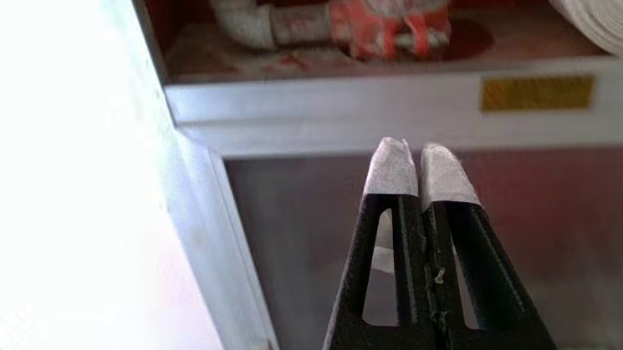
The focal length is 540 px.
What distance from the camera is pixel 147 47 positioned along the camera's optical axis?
453 mm

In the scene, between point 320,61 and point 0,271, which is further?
point 0,271

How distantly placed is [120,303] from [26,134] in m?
0.380

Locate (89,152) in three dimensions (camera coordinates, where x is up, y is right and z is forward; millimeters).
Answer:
(32, -317, 822)

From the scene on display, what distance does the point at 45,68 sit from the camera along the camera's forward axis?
0.742 m

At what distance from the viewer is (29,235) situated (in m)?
0.953

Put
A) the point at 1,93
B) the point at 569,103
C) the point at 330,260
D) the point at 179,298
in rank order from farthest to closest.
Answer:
1. the point at 179,298
2. the point at 1,93
3. the point at 330,260
4. the point at 569,103

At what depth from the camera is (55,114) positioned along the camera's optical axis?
0.785 metres

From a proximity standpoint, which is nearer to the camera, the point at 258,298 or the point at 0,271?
the point at 258,298

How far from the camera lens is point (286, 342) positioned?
0.690 metres

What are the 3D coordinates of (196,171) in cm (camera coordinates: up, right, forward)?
(0.3, -10.6, 52.7)

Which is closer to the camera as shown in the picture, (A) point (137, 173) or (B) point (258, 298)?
(B) point (258, 298)

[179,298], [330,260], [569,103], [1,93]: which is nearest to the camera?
[569,103]

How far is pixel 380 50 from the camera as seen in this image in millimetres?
460

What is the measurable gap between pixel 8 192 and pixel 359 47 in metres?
0.668

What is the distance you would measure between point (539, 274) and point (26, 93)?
693mm

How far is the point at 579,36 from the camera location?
1.479 ft

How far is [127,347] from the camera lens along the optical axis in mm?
1137

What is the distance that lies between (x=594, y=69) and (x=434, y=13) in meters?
0.137

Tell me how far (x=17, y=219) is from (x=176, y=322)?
33.1cm

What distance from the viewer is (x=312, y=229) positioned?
0.556 m

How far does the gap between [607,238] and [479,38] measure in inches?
9.30

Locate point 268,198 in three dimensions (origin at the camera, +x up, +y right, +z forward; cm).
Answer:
(-2.3, -3.9, 53.7)
